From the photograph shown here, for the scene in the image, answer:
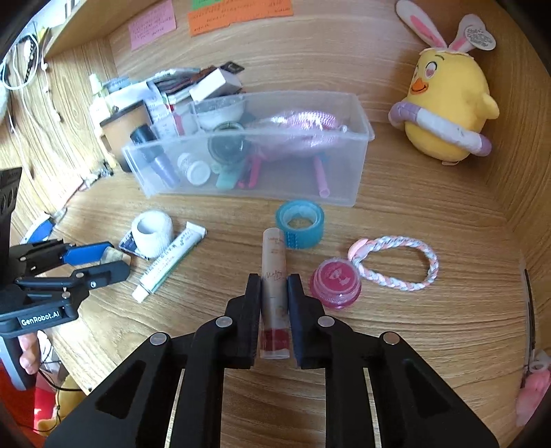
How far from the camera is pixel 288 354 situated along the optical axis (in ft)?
0.307

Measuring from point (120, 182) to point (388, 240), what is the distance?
0.399 m

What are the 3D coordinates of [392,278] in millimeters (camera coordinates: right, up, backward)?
(82, -34, -126)

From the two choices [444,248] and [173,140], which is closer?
[444,248]

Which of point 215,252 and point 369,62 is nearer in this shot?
point 215,252

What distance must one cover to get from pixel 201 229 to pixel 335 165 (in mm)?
125

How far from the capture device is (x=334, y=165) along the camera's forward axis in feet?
0.522

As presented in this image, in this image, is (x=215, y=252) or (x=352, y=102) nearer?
(x=215, y=252)

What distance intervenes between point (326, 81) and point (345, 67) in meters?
0.046

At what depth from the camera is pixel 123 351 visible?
4.44 inches

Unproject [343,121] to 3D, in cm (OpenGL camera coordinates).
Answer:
(10.0, 15.1, -26.0)

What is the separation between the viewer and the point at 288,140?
0.498 ft

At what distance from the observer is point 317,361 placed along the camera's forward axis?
65 mm

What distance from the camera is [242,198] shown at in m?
0.215

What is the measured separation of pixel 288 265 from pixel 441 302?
122 millimetres

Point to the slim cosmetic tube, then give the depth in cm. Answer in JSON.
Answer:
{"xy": [274, 275], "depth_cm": 12.0}

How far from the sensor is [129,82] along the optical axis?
1.165ft

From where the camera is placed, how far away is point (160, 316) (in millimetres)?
135

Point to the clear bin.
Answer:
[255, 179]
